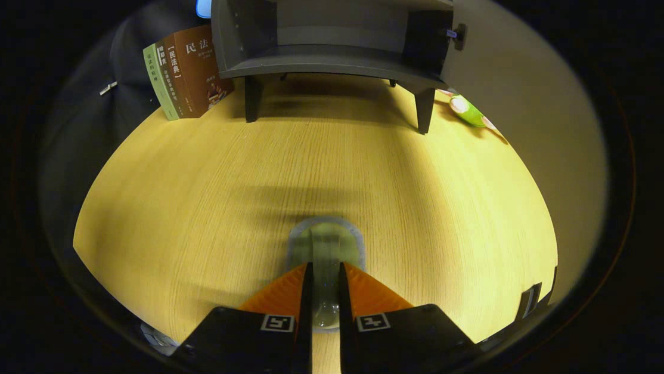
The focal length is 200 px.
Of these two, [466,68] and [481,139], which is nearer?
[466,68]

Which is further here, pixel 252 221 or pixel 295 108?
pixel 295 108

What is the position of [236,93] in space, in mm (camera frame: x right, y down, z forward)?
(-238, -269, 394)

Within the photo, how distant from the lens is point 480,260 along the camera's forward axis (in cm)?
18.7

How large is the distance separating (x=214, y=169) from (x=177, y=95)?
260mm

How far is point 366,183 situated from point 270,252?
0.150 m

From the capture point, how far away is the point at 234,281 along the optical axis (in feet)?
0.541

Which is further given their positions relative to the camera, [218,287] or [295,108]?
[295,108]

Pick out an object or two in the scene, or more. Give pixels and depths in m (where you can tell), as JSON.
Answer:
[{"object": "open cabinet", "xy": [333, 28]}, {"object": "clear glass", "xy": [325, 248]}, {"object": "counter", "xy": [208, 200], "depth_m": 0.220}]

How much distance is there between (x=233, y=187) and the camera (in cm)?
23.4

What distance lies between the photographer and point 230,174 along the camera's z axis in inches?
9.66

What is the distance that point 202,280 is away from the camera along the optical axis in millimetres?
159

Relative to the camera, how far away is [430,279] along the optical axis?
0.178 metres

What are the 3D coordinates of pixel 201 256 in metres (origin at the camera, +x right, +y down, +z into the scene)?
(-0.150, 0.093, 0.175)

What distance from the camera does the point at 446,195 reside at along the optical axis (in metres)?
0.243

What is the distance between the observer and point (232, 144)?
28.1cm

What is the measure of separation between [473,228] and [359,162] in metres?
0.198

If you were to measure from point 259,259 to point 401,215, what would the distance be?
17.2cm
